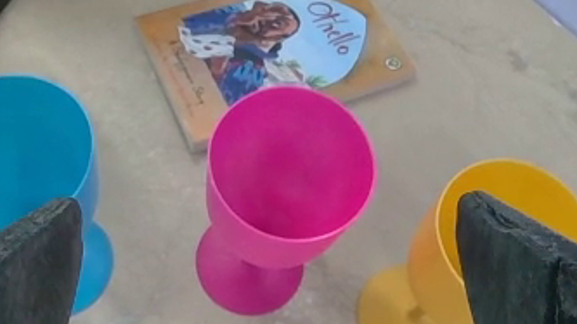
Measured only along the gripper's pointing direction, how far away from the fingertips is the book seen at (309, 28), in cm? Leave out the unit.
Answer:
34.4
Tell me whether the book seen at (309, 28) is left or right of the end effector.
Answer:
right
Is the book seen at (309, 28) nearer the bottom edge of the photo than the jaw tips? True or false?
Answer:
False.
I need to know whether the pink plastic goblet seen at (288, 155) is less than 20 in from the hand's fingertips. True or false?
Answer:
True.
